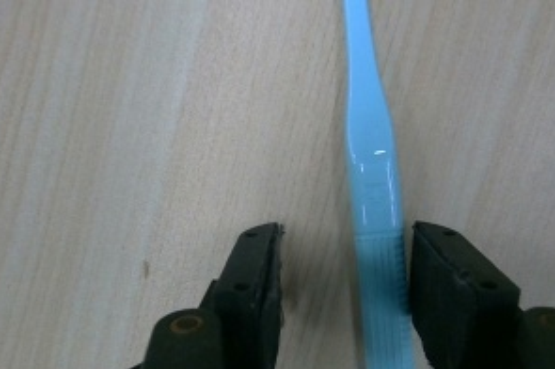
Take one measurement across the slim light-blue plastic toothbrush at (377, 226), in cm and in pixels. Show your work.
Real size ≈ 1.2 cm
Edge pixels: (354, 228), (401, 224)
Size in the image = √((401 - 354)² + (228 - 224)²) = 47 px
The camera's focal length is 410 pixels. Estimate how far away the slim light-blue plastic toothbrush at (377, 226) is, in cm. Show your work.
Distance from the camera = focal length · real size / size in the image = 410 · 1.2 / 47 = 10.5 cm
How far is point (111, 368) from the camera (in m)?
0.11
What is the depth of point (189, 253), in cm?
10.9
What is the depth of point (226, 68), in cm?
10.4
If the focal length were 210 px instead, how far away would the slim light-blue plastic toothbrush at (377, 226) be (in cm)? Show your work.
Distance from the camera = focal length · real size / size in the image = 210 · 1.2 / 47 = 5.4 cm
